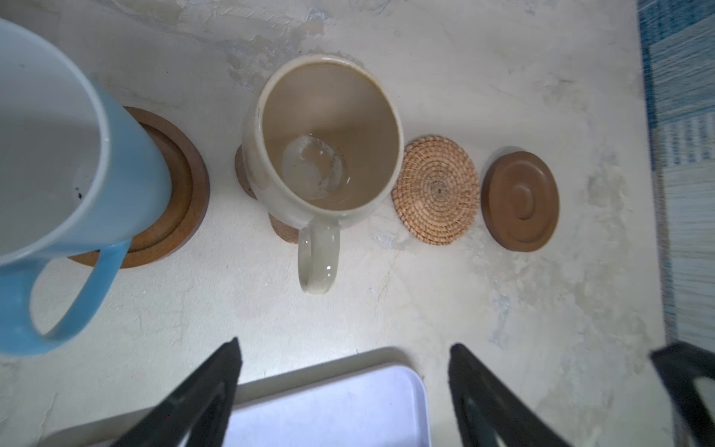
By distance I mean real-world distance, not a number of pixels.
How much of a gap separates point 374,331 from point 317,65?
21.2 centimetres

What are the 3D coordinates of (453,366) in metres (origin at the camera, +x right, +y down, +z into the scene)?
(0.041, 0.053, 0.094)

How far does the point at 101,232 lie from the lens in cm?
11.1

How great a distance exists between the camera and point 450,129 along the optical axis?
0.278 meters

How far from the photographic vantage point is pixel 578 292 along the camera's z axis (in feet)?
1.054

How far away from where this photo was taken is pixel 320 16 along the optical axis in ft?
0.793

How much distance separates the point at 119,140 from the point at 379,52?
0.785 feet

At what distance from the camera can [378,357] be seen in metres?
0.239

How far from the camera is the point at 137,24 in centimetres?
19.7

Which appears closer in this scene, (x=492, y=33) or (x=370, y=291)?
(x=370, y=291)

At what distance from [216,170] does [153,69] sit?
0.087 meters

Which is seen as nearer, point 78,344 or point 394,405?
point 78,344

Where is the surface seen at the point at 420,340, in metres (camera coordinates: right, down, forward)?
(0.077, 0.118, 0.252)

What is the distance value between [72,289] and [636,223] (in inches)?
25.49

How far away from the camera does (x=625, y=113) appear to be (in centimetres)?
37.1

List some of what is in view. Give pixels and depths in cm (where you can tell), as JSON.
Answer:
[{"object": "paw coaster", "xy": [284, 232]}, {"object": "beige mug", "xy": [328, 155], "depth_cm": 22.7}]

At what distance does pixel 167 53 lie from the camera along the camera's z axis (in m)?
0.202

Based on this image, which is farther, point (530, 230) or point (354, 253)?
point (530, 230)
